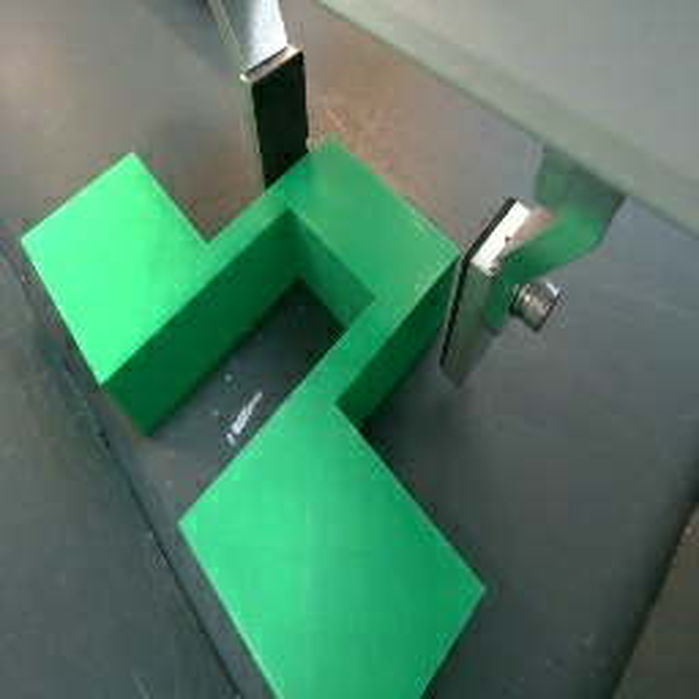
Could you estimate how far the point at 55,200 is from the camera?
19.4 cm

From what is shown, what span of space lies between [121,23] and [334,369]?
9.25 inches

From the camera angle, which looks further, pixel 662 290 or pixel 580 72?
pixel 662 290

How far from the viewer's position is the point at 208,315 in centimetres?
14.1

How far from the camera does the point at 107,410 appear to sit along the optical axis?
0.152 metres

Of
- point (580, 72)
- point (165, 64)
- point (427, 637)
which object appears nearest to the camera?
point (580, 72)

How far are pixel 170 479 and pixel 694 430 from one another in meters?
0.173

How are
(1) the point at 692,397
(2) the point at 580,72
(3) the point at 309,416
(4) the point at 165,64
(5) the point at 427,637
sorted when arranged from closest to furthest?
(2) the point at 580,72
(5) the point at 427,637
(3) the point at 309,416
(1) the point at 692,397
(4) the point at 165,64

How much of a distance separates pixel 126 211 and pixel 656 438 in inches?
7.37

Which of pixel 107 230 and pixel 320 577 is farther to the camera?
pixel 107 230

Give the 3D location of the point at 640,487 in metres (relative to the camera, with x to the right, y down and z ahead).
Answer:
(0.094, 0.033, 0.133)

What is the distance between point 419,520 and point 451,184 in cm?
12.3

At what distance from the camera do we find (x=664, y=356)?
0.149m

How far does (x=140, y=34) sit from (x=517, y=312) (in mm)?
243

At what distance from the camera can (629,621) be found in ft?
0.389

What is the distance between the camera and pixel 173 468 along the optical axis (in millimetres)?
142

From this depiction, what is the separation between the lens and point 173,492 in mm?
139

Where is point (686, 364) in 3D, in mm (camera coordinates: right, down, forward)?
(121, 4, 148)

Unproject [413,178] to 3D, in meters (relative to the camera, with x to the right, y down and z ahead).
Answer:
(0.032, -0.057, 0.188)

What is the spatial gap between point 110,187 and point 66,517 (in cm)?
8.7

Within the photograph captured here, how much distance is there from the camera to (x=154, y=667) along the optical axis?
103mm

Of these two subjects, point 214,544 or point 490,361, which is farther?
point 490,361

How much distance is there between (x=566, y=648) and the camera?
0.117 meters
